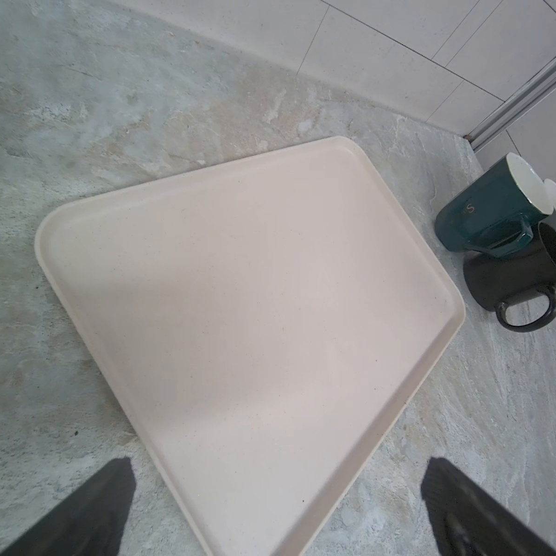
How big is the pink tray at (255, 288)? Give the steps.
Real size ≈ 27.5 cm
Opposite edges: (187, 173), (360, 470)
Apparent size = √((360 - 187)² + (470 - 173)²) = 344 px
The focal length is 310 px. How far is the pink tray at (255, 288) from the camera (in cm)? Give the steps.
Distance = focal length × real size / apparent size = 310 × 27.5 / 344 = 24.8 cm
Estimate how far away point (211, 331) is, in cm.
23.9
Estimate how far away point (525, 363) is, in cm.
44.0
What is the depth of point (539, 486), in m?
0.357
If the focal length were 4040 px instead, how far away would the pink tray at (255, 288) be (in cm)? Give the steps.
Distance = focal length × real size / apparent size = 4040 × 27.5 / 344 = 323.0 cm
